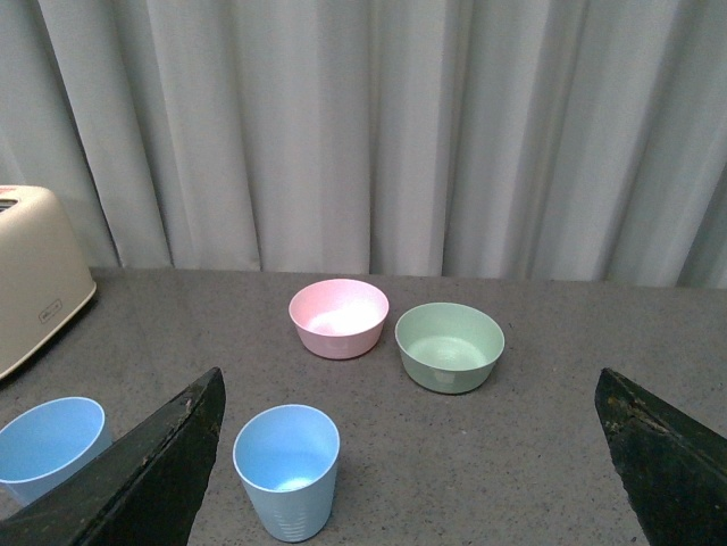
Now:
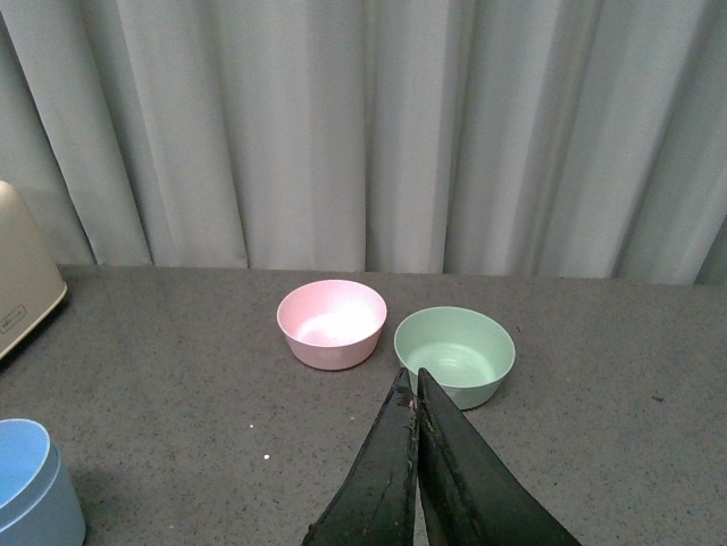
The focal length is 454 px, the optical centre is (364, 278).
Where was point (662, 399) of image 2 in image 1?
[640, 386]
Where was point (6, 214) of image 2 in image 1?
[48, 217]
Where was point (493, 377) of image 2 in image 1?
[484, 362]
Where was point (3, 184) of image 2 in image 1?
[45, 191]
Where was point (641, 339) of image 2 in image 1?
[623, 334]
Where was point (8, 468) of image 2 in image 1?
[60, 429]
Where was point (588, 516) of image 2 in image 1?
[567, 483]
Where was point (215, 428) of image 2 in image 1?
[233, 407]
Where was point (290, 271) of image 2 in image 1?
[299, 273]
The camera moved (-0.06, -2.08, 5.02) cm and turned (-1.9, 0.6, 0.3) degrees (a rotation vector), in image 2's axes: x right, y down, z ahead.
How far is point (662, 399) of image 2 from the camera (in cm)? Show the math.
Match in image 1: (640, 386)
Lens distortion: small
Without the rotation = (640, 386) rotated by (1.9, -0.6, -0.3) degrees = (632, 368)
Shift in y = 368 - 399 = -31 px
Pixels from centre = 368 - 278 = 90 px
Depth = (focal length * move down - pixels from centre * move ahead) / shift = (454 * (-2.08) - 90 * 5.02) / (-31) = (-944.32 - 451.8) / (-31) = -1396.12 / (-31) = 45.0 cm
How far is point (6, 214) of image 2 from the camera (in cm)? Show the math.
Match in image 1: (48, 217)
Lens distortion: small
Without the rotation = (48, 217) rotated by (1.9, -0.6, -0.3) degrees = (39, 203)
Shift in x = 39 - 6 = 33 px
Pixels from centre = 39 - 364 = -325 px
Depth = (focal length * move right - pixels from centre * move ahead) / shift = (454 * (-0.06) - (-325) * 5.02) / 33 = (-27.24 - (-1631.5)) / 33 = 1604.26 / 33 = 48.6 cm
